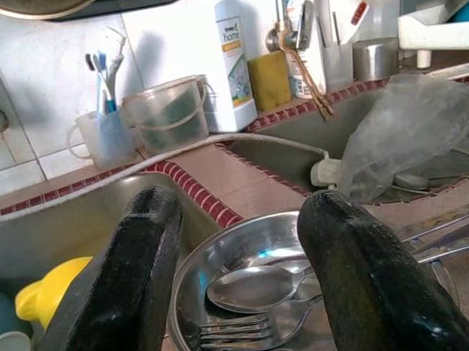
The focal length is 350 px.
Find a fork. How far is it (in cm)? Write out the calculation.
Pixel: (236, 329)
Edge pixels: (201, 346), (305, 317)
Size in pixels = √((305 - 201)² + (346 - 317)²) = 108 px
True size ≈ 5.6 cm
Distance from the camera = focal length × true size / size in pixels = 350 × 5.6 / 108 = 18.1 cm
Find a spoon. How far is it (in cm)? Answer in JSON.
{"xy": [250, 286], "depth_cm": 21.0}
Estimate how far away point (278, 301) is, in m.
0.197
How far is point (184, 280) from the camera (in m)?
0.206
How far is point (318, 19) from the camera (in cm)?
57.1
